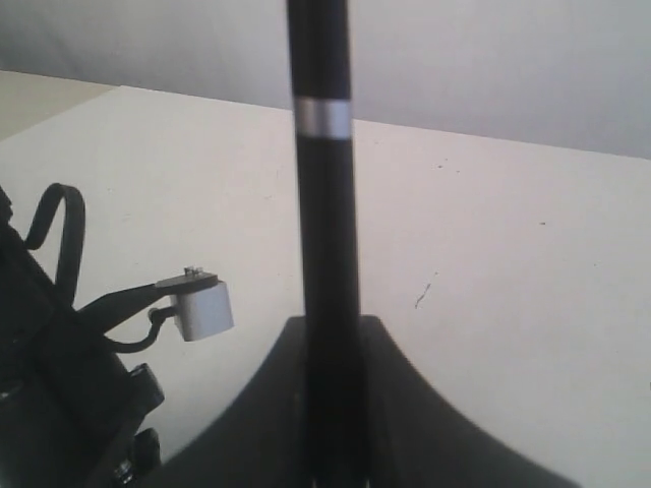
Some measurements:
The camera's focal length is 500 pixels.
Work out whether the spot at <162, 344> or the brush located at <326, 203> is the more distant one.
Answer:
spot at <162, 344>
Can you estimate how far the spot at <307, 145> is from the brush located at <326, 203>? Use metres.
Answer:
0.010
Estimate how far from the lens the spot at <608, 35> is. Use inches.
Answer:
20.6
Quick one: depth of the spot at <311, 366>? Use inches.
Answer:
3.6
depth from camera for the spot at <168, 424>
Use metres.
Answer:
0.316
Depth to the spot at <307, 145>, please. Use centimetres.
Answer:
8.4
